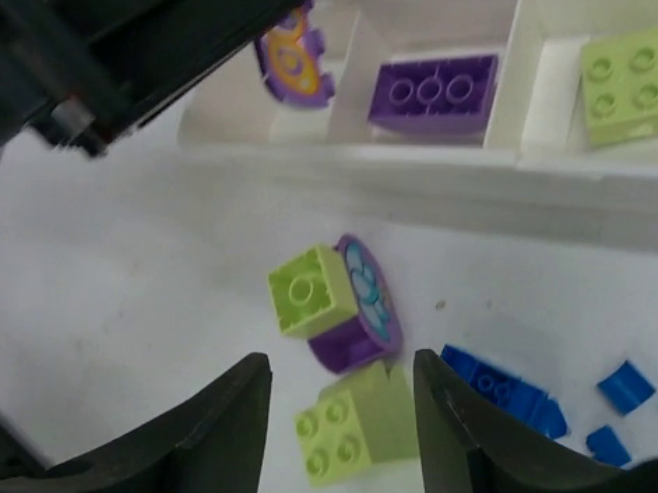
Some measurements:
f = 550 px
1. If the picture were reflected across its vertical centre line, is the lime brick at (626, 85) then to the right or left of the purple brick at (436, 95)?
left
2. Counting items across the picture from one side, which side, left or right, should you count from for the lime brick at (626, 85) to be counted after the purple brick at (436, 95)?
left
